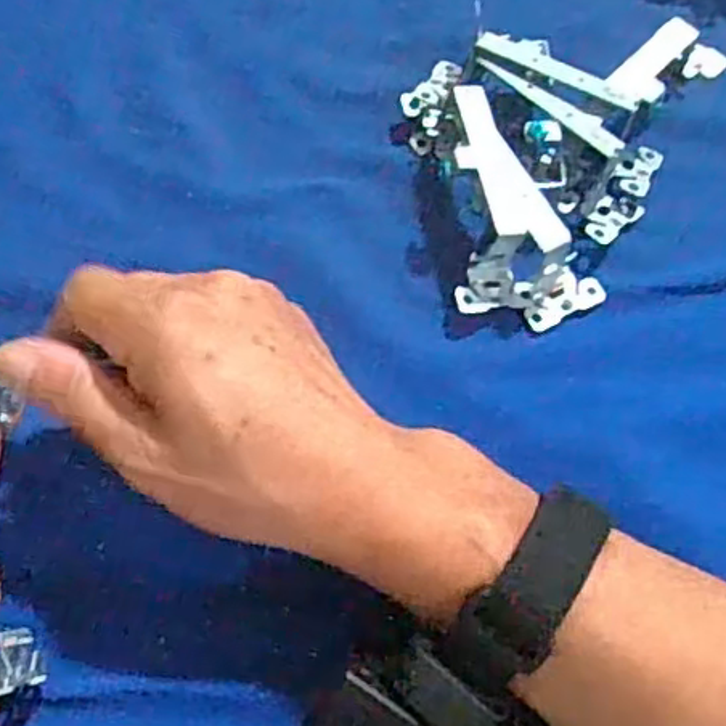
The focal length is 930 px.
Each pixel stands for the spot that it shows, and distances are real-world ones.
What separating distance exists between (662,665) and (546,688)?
0.114ft

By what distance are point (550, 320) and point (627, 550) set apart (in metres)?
0.113

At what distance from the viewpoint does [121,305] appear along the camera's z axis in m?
0.292

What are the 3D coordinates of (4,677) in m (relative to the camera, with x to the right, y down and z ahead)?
(-0.114, 0.100, 0.301)

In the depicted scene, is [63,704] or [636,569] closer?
[636,569]

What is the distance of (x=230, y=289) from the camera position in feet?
0.996

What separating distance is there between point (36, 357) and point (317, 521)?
0.346ft

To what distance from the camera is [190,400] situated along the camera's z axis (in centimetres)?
28.0

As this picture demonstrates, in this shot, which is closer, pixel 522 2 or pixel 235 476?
pixel 235 476

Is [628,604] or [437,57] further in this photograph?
[437,57]

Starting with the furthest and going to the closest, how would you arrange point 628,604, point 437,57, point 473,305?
point 437,57 → point 473,305 → point 628,604

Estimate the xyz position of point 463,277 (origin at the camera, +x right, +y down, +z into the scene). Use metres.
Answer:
(0.040, -0.034, 0.368)

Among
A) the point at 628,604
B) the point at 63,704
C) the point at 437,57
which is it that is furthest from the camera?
the point at 437,57

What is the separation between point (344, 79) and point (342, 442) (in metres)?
0.198

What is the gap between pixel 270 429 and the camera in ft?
0.934

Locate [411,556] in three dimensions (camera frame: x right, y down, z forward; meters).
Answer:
(0.015, 0.058, 0.281)

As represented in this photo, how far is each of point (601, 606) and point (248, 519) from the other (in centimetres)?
10.9

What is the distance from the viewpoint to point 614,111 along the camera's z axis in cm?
36.9

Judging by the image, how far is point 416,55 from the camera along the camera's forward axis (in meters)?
0.418

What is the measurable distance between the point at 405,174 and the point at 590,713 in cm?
22.6

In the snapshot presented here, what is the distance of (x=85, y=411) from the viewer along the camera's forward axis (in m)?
0.296

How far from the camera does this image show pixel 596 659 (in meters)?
0.270

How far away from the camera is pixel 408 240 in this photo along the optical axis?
38.7 centimetres
